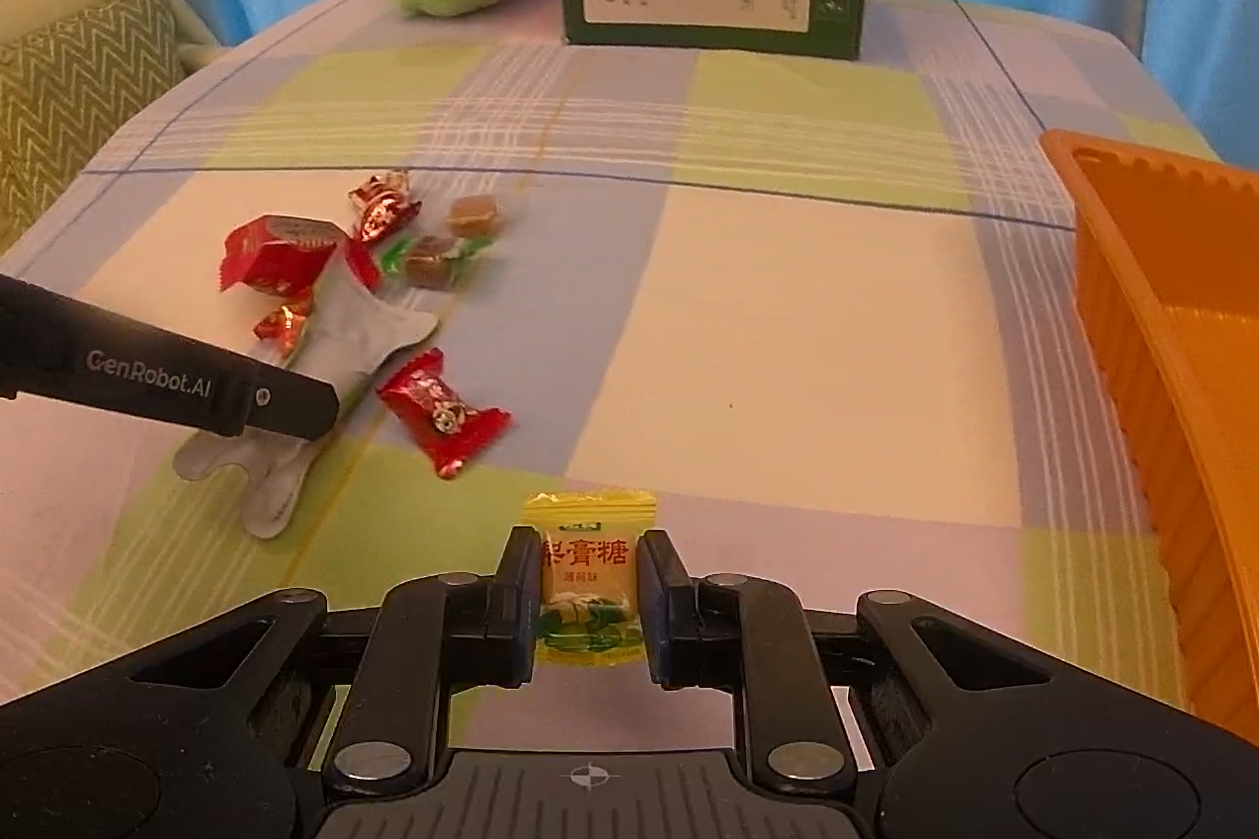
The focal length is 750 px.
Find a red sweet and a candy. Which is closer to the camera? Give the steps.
Red sweet: pixel (417, 393), depth ≈ 23.8 cm
Candy: pixel (383, 206), depth ≈ 33.2 cm
Compare the depths: 23.8 < 33.2
Answer: red sweet
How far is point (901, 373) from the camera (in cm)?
25.2
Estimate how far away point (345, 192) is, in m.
0.370
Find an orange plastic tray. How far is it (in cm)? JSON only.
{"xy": [1196, 251], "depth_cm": 24.4}
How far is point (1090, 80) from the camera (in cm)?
43.7
